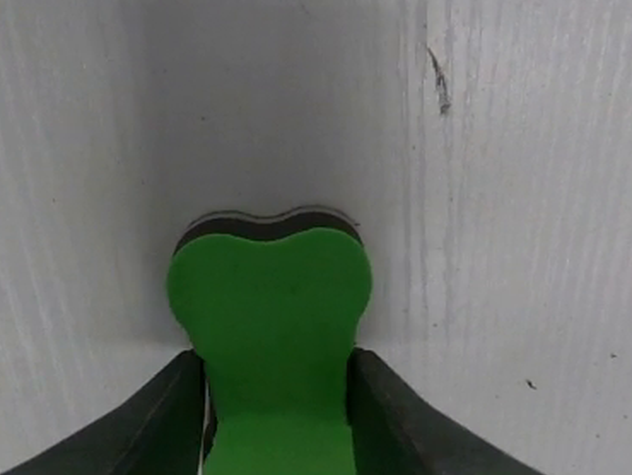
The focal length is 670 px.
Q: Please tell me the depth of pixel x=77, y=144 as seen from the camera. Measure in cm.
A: 13.6 cm.
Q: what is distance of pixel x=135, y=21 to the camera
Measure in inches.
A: 5.0 in.
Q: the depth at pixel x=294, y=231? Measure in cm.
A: 13.3 cm.
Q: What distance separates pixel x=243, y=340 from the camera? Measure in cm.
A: 13.8 cm.
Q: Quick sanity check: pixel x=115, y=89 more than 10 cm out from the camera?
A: Yes.
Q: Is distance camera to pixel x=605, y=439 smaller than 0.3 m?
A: Yes.
